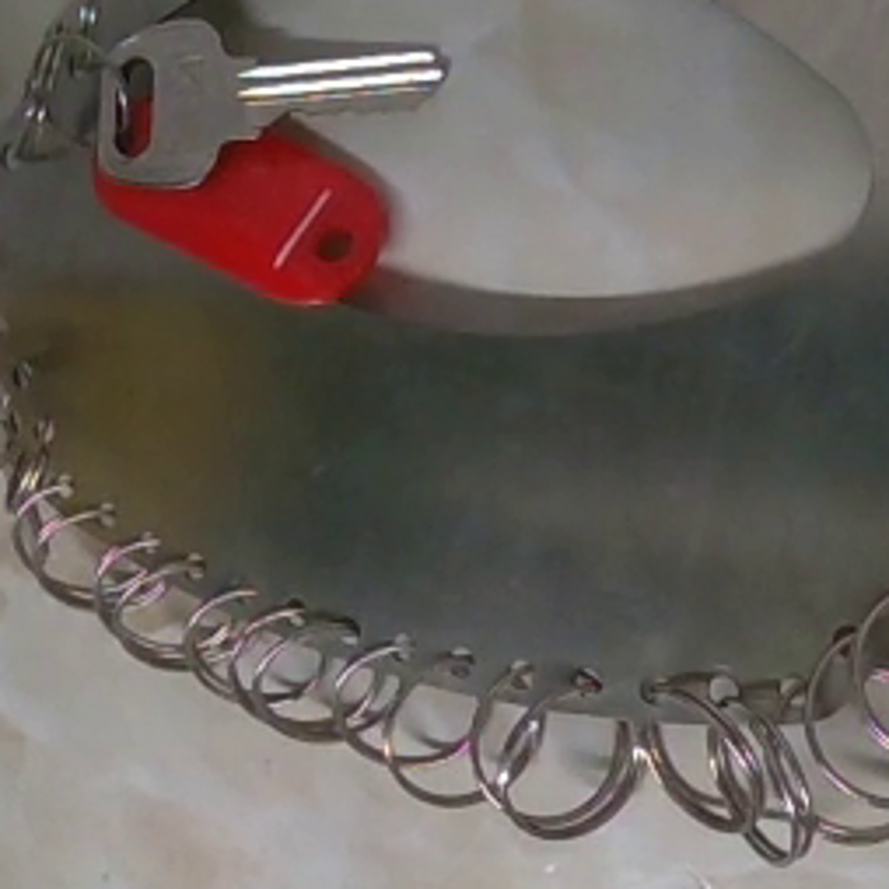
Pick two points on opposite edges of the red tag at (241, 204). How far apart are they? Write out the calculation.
Physical span ~ 2.3 cm
Endpoints: (211, 263), (282, 126)
Apparent span = sqrt((282 - 211)**2 + (263 - 126)**2) = 154 px
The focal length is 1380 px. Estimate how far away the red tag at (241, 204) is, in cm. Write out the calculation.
Distance = focal length * physical span / apparent span = 1380 * 2.3 / 154 = 20.6 cm
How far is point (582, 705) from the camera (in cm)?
19.7
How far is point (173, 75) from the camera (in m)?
0.201
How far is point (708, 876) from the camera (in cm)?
19.4
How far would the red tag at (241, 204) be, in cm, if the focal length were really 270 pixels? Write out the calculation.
Distance = focal length * physical span / apparent span = 270 * 2.3 / 154 = 4.0 cm
